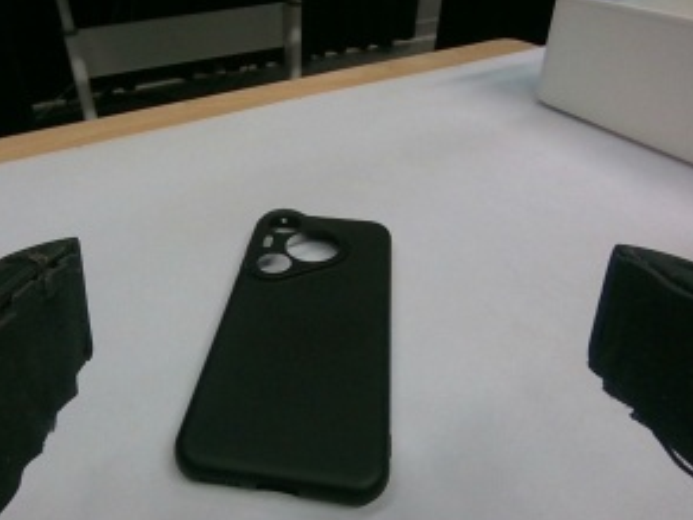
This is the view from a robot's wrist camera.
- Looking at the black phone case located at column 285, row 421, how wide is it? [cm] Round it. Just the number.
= 7
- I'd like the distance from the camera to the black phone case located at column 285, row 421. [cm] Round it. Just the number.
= 19
